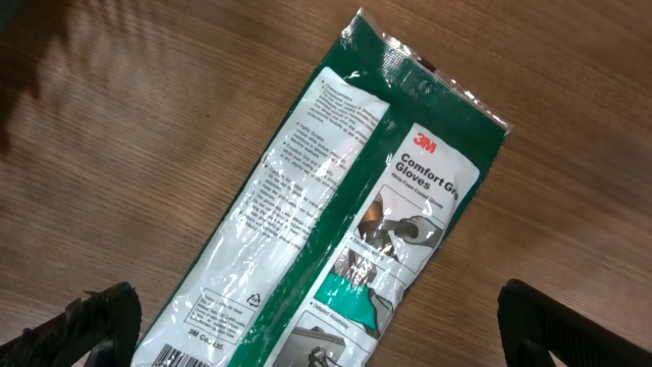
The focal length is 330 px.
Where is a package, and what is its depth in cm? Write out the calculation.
Position in the image: (368, 174)
Endpoints: (243, 185), (404, 289)
Span in the image = sqrt((404 - 243)^2 + (289 - 185)^2) = 192 px
Actual span ≈ 12.7 cm
Distance from the camera = focal length * actual span / span in the image = 330 * 12.7 / 192 = 21.8 cm
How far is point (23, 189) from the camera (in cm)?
19.8
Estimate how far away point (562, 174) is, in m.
0.253
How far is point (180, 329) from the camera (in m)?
0.190
